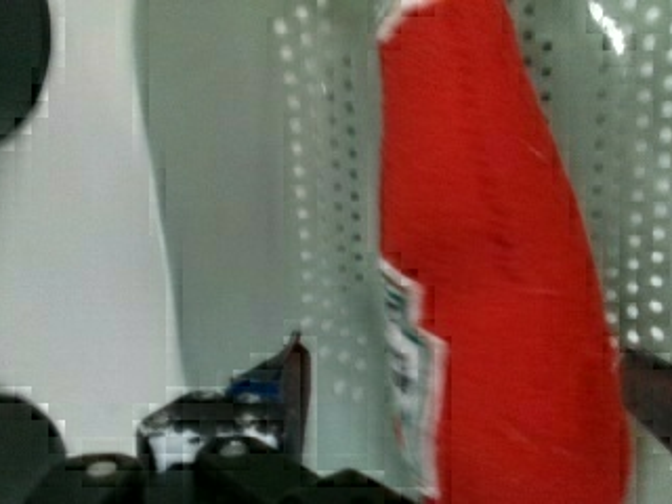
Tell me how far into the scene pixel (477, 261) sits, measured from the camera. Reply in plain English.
In camera coordinates, pixel (477, 261) has a depth of 7.2 inches.
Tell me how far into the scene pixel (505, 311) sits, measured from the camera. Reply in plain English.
In camera coordinates, pixel (505, 311) has a depth of 7.2 inches.
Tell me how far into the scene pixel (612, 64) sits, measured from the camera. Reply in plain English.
In camera coordinates, pixel (612, 64) has a depth of 7.0 inches.
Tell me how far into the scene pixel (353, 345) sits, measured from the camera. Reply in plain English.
In camera coordinates, pixel (353, 345) has a depth of 8.8 inches.
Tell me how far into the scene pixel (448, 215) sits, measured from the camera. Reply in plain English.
In camera coordinates, pixel (448, 215) has a depth of 7.1 inches.
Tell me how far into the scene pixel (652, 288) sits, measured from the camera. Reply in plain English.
In camera coordinates, pixel (652, 288) has a depth of 7.4 inches.
